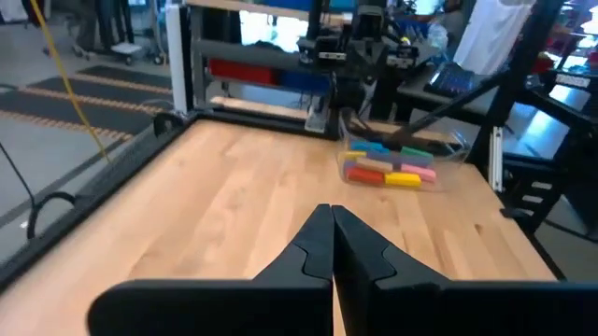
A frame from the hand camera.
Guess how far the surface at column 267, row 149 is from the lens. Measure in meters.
0.692 m

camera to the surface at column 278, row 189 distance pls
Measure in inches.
22.4 in

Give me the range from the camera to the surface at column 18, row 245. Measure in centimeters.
138.9 cm

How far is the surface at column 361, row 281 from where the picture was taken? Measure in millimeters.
67 mm

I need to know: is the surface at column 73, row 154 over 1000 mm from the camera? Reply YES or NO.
YES

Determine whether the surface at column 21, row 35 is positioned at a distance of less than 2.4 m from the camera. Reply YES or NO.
NO

